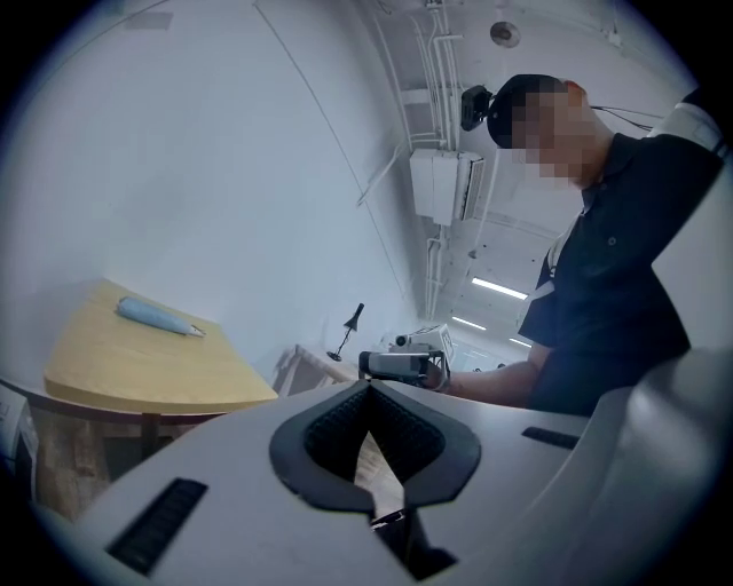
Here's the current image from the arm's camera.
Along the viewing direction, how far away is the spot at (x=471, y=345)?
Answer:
614.0cm
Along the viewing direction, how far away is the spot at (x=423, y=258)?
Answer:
400.2cm
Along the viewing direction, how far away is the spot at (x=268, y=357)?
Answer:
113.8cm
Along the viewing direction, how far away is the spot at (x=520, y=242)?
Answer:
250.5cm
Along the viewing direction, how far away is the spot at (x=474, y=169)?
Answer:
135.4cm
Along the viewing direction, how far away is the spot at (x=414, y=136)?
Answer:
150.0cm
